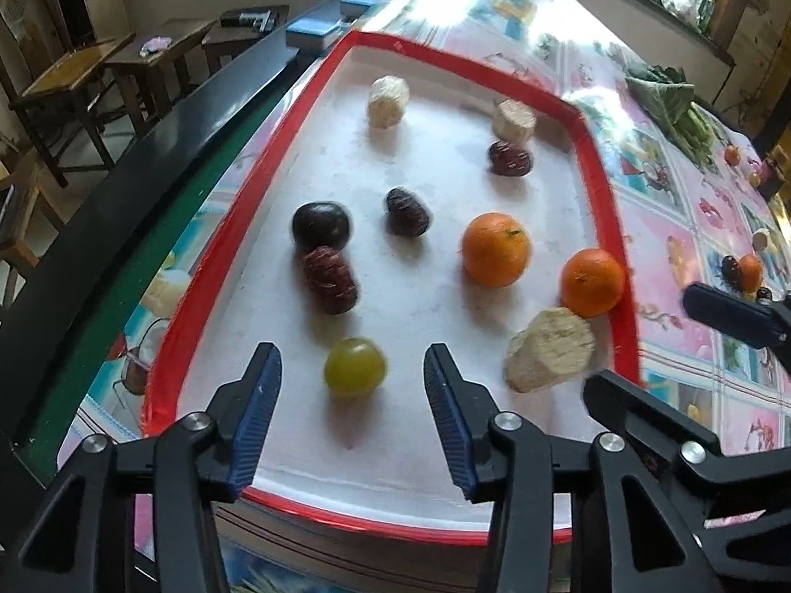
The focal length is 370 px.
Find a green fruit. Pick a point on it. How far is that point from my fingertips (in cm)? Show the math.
Where the fingertips would meet: at (351, 351), depth ≈ 13.1 cm
Green fruit: at (355, 367), depth ≈ 13.2 cm
Ahead = object depth − fingertip depth = 13.2 − 13.1 = 0.1 cm
Right of the fingertips ≈ 0.1 cm
Down from the fingertips ≈ 0.7 cm
Total distance = √(ahead² + right² + down²) = √(0.1² + 0.1² + 0.7²) = 0.7 cm
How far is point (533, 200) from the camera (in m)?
0.213
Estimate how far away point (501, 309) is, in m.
0.170
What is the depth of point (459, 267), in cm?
18.1
